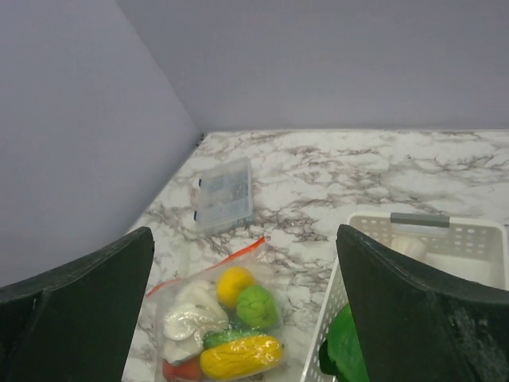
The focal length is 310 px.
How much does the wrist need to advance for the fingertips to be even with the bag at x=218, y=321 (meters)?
0.080m

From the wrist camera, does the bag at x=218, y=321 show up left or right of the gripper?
left

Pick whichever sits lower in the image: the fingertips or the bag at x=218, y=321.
the bag at x=218, y=321

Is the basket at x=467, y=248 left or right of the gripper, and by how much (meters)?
right by 0.318m

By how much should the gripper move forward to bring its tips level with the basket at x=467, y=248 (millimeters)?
147mm

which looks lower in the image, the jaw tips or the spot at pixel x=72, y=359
the spot at pixel x=72, y=359

